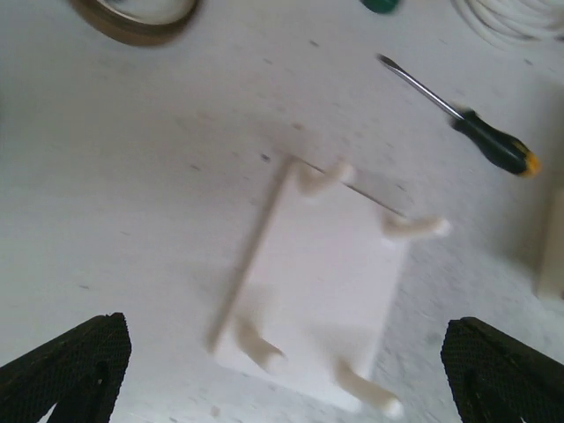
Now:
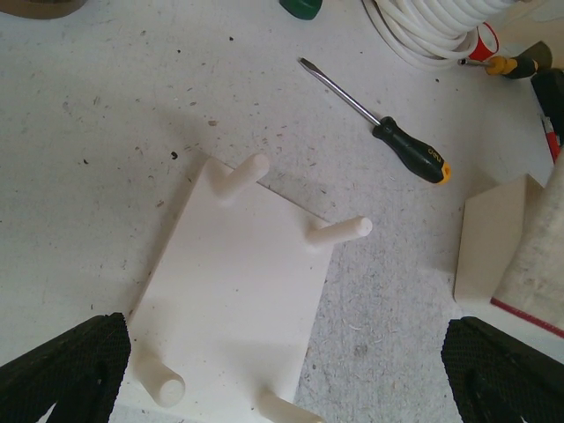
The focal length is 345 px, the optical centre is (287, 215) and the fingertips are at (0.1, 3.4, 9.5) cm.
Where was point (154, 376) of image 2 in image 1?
[257, 349]
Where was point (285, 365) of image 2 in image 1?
[362, 346]
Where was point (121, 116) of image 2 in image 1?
[221, 126]
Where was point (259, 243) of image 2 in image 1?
[341, 238]
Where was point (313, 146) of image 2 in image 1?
[391, 143]
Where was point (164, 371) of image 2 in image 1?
[265, 345]
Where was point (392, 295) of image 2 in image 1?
[467, 289]
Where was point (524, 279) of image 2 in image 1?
out of view
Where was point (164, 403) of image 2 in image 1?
[272, 373]
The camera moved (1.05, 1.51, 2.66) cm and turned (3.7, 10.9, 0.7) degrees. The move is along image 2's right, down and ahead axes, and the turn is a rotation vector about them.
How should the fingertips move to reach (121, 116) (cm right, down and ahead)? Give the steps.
Match in image 1: (221, 126)
Lens distortion: small
Without the rotation = (221, 126) rotated by (-3.7, -10.9, -0.7) degrees = (150, 146)
Parallax in y = 146 − 116 = 30 px
Pixels from centre = 146 − 215 = -69 px
Depth = (focal length × move down − pixels from centre × move ahead) / parallax = (345 × 1.51 − (-69) × 2.66) / 30 = (520.95 − (-183.54)) / 30 = 704.49 / 30 = 23.5 cm
Right of the camera ≈ -11.5 cm
Down from the camera ≈ -6.8 cm
Offset = (right, down, depth) − fingertips = (-11.5, -6.8, 23.5) − (0.1, 3.4, 9.5) = (-11.6, -10.2, 14.0) cm
Between the fingers? no
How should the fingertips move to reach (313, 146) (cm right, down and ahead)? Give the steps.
Match in image 1: (391, 143)
Lens distortion: small
Without the rotation = (391, 143) rotated by (-3.7, -10.9, -0.7) degrees = (321, 167)
Parallax in y = 167 − 146 = 21 px
Pixels from centre = 167 − 215 = -48 px
Depth = (focal length × move down − pixels from centre × move ahead) / parallax = (345 × 1.51 − (-48) × 2.66) / 21 = (520.95 − (-127.68)) / 21 = 648.63 / 21 = 30.9 cm
Right of the camera = (x − centre x) × depth / focal length = (313 − 287) × 30.9 / 345 = 2.3 cm
Down from the camera = (y − centre y) × depth / focal length = (146 − 215) × 30.9 / 345 = -6.2 cm
Offset = (right, down, depth) − fingertips = (2.3, -6.2, 30.9) − (0.1, 3.4, 9.5) = (2.2, -9.6, 21.4) cm
Between the fingers? no
